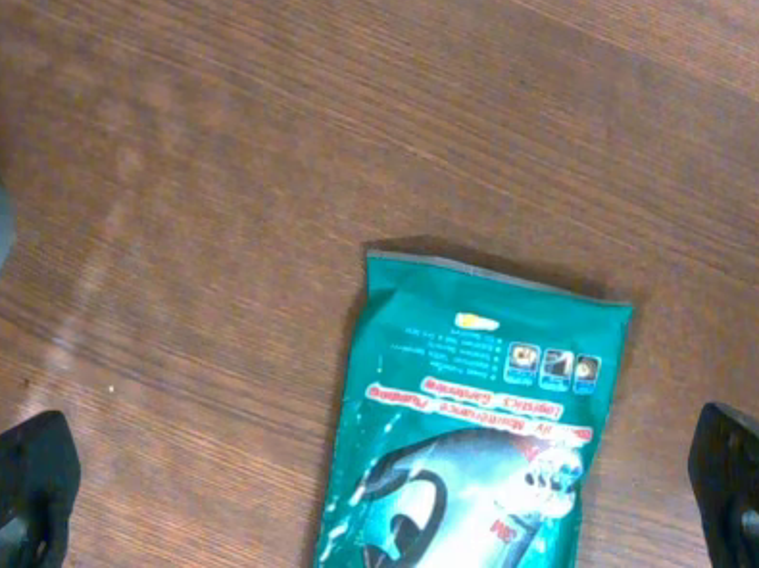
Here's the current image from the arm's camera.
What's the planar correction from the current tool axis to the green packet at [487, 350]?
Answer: right by 5.0 cm and down by 12.3 cm
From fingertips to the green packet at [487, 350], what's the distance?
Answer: approx 22.6 cm
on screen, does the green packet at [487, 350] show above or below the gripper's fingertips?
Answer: above
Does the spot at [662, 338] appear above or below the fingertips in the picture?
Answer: above
